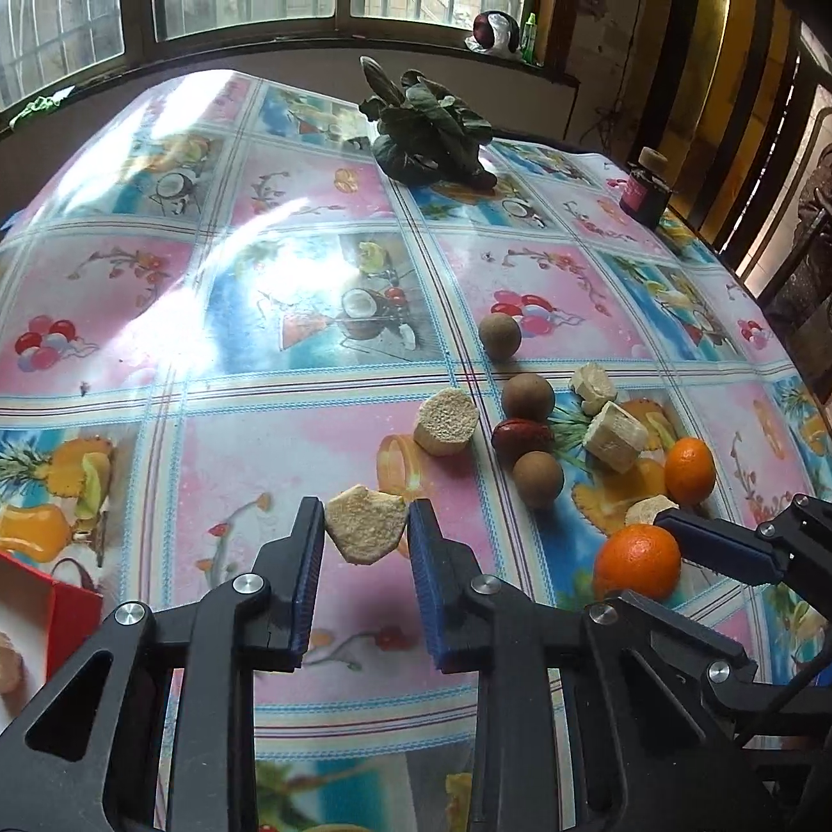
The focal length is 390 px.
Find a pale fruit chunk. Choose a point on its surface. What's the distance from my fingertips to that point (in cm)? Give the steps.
Where the fingertips would meet: at (363, 521), depth ≈ 13.1 cm
Pale fruit chunk: at (367, 521), depth ≈ 11.2 cm
Forward = object depth - fingertip depth = 11.2 - 13.1 = -1.9 cm
Right of the fingertips ≈ 0.1 cm
Down from the fingertips ≈ -0.5 cm
Straight-line distance = √(forward² + right² + down²) = √((-1.9)² + 0.1² + (-0.5)²) = 2.0 cm
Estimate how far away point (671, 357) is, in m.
0.213
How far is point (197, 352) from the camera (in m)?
0.193
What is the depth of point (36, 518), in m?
0.137
